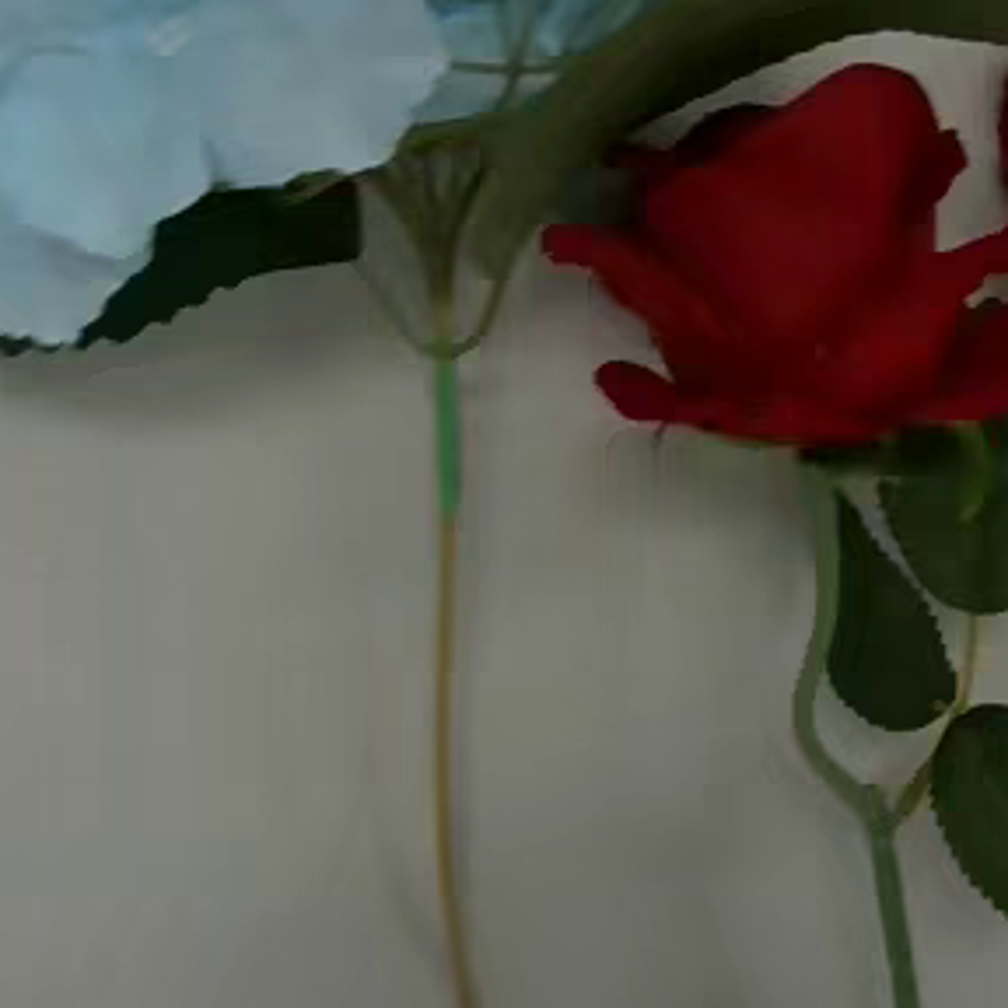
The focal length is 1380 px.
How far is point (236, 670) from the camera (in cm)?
27.0
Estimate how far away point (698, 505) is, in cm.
30.1
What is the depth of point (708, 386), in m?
0.248
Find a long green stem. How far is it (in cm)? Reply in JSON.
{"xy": [824, 523], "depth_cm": 28.4}
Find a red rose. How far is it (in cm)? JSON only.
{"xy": [806, 274], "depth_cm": 23.2}
